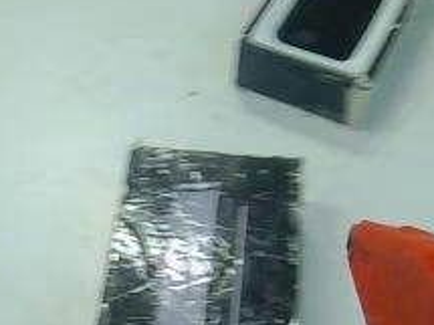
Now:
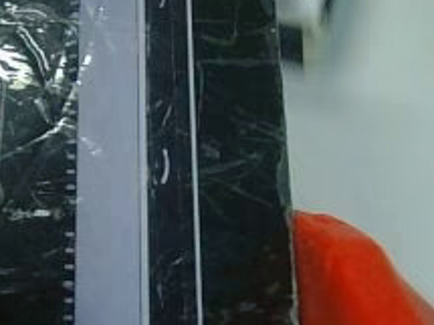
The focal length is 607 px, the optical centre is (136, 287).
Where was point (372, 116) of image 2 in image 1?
[400, 169]
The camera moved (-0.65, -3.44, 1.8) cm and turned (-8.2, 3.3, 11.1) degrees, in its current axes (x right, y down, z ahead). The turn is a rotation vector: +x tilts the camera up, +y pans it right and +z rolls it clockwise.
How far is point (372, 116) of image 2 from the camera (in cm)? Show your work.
Match in image 1: (400, 169)
Lens distortion: small
With the camera's turn undone = (400, 169) rotated by (8.2, -3.3, -11.1) degrees = (334, 33)
Disparity in y = 33 - 116 = -83 px
Pixels from centre = 33 - 287 = -254 px
Depth = (focal length · move down - pixels from centre · move ahead) / disparity = (607 · (-3.44) - (-254) · 1.8) / (-83) = (-2088.08 - (-457.2)) / (-83) = -1630.88 / (-83) = 19.6 cm
